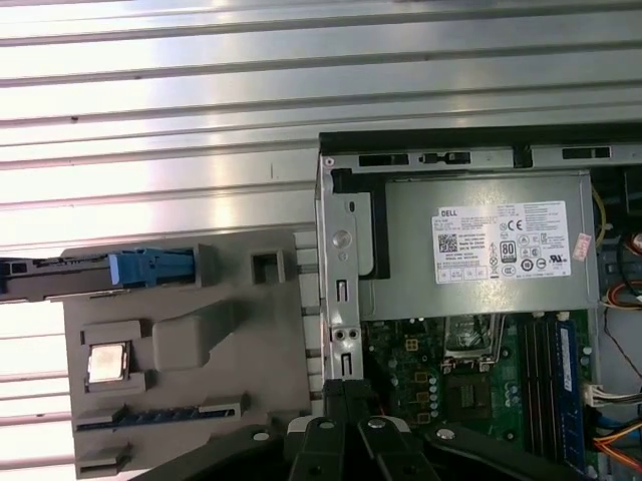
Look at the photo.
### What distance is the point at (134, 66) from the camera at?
Estimated at 384 mm.

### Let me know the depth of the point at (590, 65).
The depth is 395 mm.

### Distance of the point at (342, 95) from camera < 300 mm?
no

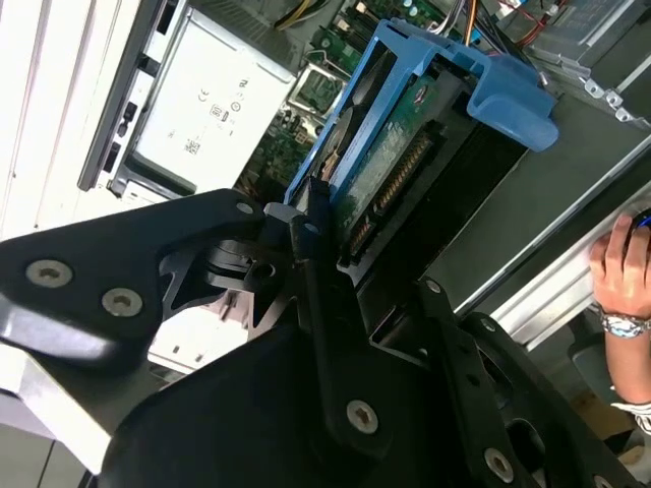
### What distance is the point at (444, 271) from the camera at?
Estimated at 446 mm.

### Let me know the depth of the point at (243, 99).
The depth is 281 mm.

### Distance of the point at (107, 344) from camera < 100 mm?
yes

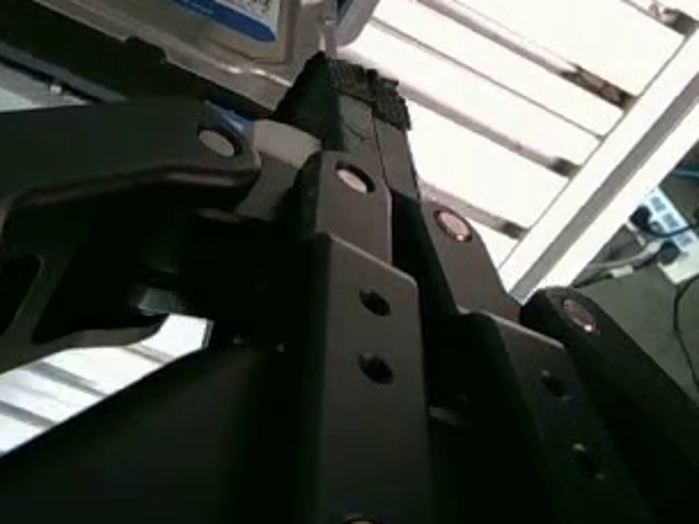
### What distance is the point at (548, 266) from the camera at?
Estimated at 451 mm.

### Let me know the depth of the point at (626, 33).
The depth is 376 mm.

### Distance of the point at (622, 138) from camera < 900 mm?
yes

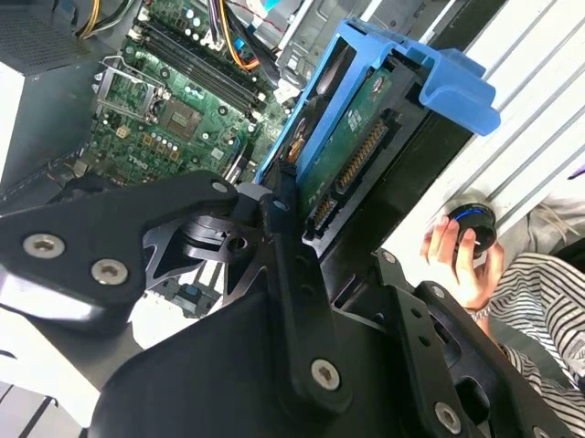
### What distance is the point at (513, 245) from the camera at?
Estimated at 747 mm.

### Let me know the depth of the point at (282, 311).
The depth is 74 mm.

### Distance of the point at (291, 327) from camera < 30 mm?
no

